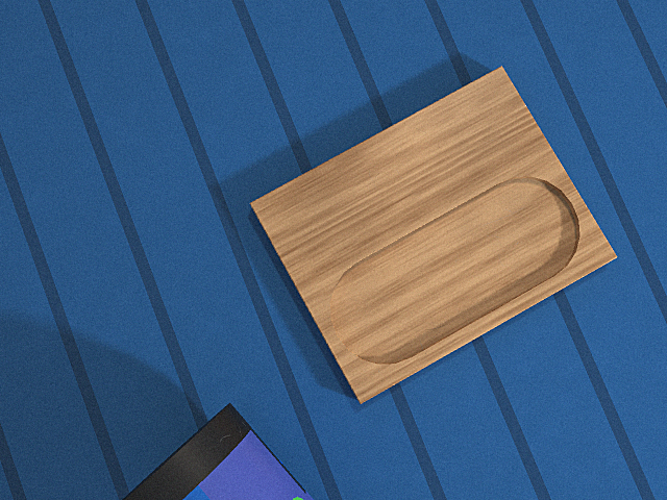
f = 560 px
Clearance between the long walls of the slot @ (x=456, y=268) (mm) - 55 millimeters
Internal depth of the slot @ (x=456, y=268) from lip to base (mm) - 4 millimeters
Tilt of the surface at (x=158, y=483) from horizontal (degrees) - 2 deg
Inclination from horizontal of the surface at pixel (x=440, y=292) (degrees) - 0 deg
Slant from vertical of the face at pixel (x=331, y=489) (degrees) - 90 deg
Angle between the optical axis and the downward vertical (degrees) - 5 deg
